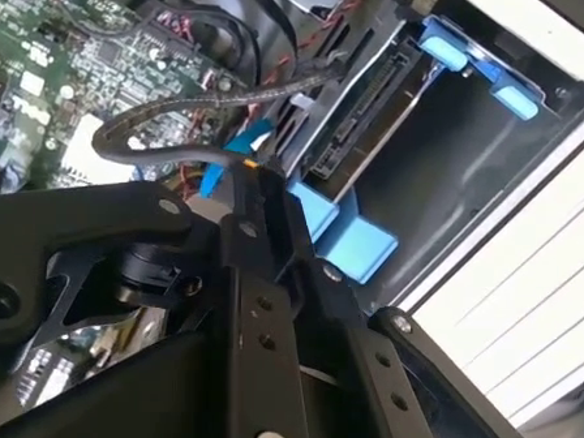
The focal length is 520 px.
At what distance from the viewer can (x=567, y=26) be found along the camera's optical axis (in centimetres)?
16.4

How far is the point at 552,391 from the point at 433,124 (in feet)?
1.056

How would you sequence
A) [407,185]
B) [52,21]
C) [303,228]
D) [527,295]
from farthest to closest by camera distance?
[527,295] > [52,21] > [407,185] > [303,228]

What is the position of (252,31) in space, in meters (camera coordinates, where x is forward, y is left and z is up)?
(0.313, 0.024, 0.114)

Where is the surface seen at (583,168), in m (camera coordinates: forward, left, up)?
(0.365, -0.195, 0.034)

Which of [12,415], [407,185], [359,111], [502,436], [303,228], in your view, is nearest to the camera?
[12,415]

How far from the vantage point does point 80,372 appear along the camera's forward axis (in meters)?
0.428

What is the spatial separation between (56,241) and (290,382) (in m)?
0.044

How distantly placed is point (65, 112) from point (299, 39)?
0.174 metres

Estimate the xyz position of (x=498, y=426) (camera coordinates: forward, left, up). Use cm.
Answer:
(10.0, -3.8, -3.9)

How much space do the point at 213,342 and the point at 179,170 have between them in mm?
224

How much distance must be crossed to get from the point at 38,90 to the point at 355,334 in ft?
0.999

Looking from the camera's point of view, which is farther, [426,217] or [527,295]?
[527,295]

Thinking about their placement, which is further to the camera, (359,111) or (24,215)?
(359,111)

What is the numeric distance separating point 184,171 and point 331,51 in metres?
0.115

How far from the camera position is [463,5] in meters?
0.175

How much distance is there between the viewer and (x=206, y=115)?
1.082 ft

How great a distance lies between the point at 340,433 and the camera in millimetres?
85

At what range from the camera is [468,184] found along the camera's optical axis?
22.6 cm

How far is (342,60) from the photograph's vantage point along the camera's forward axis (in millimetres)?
213

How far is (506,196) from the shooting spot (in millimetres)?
198

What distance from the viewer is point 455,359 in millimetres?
456

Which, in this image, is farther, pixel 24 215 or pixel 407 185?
pixel 407 185
